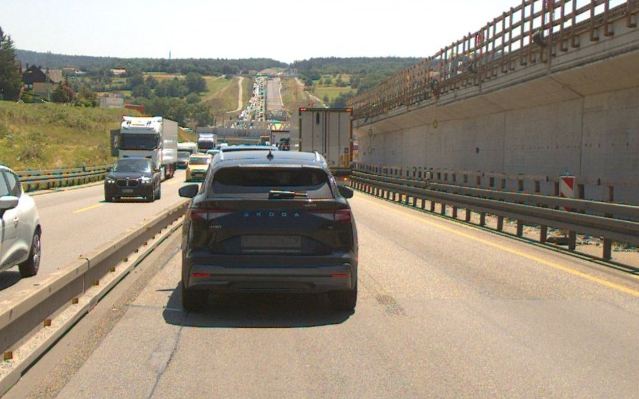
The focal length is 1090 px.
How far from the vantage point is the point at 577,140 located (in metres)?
32.4

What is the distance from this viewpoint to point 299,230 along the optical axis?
34.1ft

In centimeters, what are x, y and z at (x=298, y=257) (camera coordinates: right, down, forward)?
(-20, 53, 1038)

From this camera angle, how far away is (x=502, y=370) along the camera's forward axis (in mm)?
8319

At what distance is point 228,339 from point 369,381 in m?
2.08

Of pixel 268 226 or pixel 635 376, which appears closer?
pixel 635 376

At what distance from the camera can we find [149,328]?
9.98m

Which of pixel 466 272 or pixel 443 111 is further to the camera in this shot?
pixel 443 111

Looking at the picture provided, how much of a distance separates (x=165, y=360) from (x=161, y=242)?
38.8ft

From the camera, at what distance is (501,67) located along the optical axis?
3719 centimetres

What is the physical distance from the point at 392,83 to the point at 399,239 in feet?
151

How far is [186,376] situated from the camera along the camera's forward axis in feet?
25.6

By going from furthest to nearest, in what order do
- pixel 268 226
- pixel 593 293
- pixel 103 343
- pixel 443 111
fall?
pixel 443 111, pixel 593 293, pixel 268 226, pixel 103 343

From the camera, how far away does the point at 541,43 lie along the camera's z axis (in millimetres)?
31747

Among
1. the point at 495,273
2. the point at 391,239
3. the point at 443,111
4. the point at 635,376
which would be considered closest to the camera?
the point at 635,376

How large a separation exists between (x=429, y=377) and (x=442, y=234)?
16.0 meters

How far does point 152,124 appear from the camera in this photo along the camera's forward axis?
2696 inches

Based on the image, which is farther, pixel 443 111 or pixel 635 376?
pixel 443 111

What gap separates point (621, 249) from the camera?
1997 cm

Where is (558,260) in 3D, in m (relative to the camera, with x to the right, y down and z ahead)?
(3.82, 0.92, 17.70)

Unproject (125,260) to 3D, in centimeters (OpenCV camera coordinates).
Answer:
(-265, 80, 1489)

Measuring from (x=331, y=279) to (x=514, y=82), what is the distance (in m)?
27.0

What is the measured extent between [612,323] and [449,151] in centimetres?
4415
